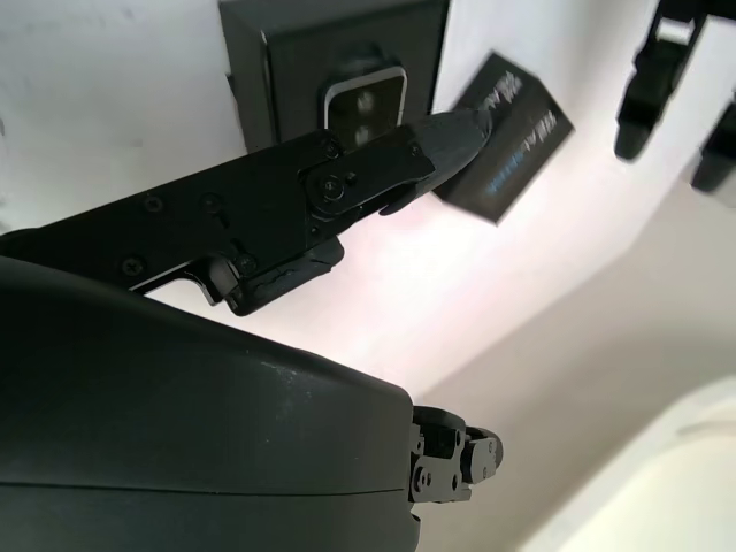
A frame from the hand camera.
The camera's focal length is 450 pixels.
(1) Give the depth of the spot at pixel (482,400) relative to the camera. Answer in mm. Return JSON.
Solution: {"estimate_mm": 700}
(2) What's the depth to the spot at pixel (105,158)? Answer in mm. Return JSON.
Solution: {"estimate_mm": 190}
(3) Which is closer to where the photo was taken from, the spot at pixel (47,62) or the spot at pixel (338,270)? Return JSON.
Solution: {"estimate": "spot at pixel (47,62)"}
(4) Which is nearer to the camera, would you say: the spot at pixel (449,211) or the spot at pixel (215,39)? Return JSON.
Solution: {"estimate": "spot at pixel (215,39)"}
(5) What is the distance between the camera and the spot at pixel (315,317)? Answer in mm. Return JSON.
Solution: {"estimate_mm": 366}
